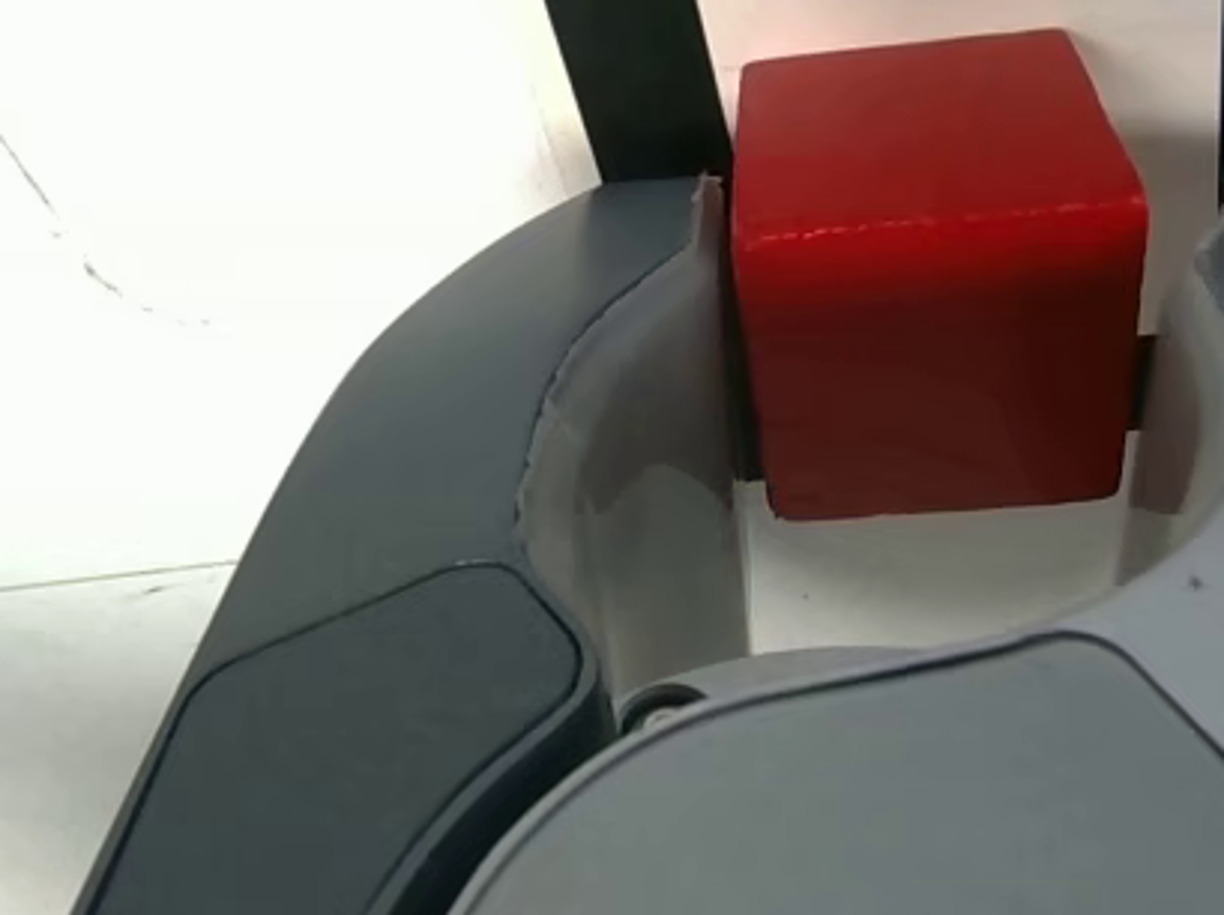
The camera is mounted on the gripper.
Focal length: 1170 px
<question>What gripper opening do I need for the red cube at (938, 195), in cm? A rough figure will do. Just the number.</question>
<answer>4</answer>
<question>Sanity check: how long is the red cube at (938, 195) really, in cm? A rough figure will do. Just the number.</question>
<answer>5</answer>
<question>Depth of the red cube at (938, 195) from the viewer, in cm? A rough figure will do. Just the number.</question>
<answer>11</answer>
